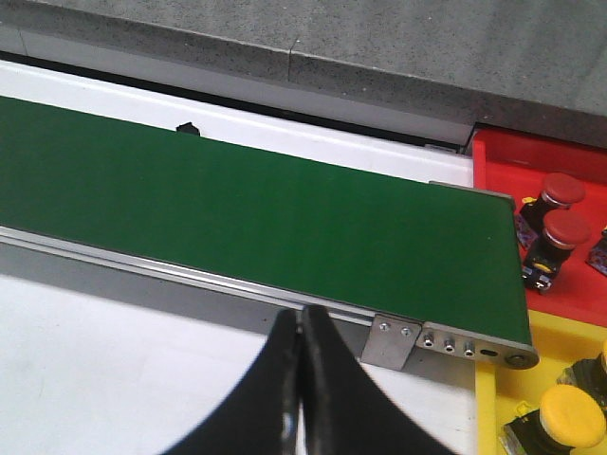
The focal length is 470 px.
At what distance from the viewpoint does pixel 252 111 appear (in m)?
0.608

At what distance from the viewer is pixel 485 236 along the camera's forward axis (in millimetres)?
389

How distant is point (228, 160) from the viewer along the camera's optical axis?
1.400ft

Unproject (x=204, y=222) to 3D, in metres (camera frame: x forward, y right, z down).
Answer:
(0.374, -0.077, 0.005)

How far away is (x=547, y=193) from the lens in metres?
0.433

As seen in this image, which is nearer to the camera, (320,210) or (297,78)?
(320,210)

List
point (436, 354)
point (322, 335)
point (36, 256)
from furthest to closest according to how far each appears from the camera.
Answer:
1. point (36, 256)
2. point (436, 354)
3. point (322, 335)

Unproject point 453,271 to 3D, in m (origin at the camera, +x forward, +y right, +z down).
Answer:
(0.361, 0.118, 0.042)

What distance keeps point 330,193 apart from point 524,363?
0.195m

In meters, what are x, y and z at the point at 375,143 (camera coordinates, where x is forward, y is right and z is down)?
(0.581, 0.093, -0.091)

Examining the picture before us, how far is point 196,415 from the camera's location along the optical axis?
340 millimetres

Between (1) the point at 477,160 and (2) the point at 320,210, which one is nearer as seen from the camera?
(2) the point at 320,210

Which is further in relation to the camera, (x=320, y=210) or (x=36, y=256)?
(x=36, y=256)

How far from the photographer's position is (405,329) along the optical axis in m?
0.332

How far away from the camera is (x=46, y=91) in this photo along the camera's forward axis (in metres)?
0.601

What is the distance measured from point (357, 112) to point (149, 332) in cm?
35.2

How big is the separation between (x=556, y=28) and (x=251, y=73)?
1.348 ft

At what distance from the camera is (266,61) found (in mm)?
537

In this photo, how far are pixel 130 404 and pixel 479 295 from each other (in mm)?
268

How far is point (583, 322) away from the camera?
0.385m

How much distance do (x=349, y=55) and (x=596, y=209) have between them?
1.065ft

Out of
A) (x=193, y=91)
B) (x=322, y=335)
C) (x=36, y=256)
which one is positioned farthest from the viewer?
(x=193, y=91)

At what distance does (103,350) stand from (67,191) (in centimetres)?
13.2
